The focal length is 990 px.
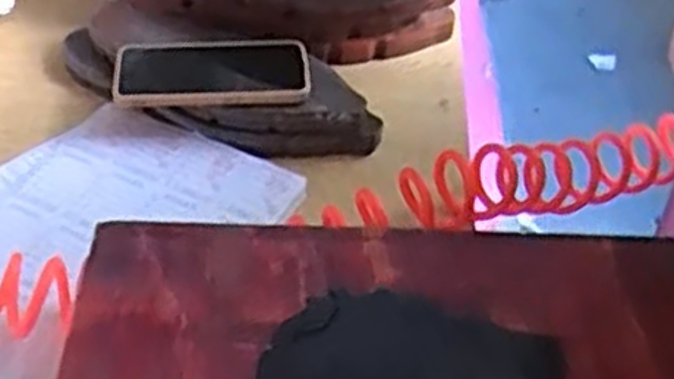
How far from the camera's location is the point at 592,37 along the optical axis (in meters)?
2.447

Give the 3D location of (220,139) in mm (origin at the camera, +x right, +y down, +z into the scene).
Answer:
(-98, -42, 829)

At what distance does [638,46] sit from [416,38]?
5.287 feet

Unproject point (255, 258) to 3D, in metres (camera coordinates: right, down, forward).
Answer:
(-0.052, 0.044, 0.624)

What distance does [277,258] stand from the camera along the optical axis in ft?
2.048

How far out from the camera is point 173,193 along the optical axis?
78.6 cm

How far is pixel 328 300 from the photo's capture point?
1.832ft

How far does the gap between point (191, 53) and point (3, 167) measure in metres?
0.191

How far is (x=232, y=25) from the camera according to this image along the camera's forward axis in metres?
0.933

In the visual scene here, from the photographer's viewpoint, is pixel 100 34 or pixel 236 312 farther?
pixel 100 34

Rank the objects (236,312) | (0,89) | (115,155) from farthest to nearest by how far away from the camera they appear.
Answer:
1. (0,89)
2. (115,155)
3. (236,312)

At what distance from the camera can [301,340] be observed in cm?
52.2

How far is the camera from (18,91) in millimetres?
900

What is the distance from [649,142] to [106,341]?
569 mm

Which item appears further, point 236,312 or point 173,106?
point 173,106

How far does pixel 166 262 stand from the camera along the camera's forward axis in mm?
621

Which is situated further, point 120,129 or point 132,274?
point 120,129

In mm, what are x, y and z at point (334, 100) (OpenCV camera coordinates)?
(-2, -75, 830)

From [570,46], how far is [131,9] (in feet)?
5.394

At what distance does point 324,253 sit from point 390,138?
27.6 cm

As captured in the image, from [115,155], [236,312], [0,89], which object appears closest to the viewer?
[236,312]

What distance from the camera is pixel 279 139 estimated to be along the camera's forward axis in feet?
2.730

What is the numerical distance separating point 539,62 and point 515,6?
23.2cm
